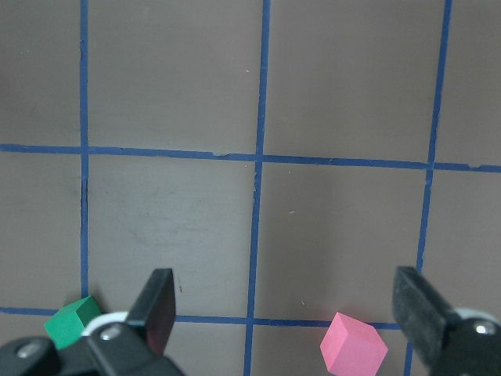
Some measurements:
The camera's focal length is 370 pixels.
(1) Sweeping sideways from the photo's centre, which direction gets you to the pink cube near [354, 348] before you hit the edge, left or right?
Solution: right
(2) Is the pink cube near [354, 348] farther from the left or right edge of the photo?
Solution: left
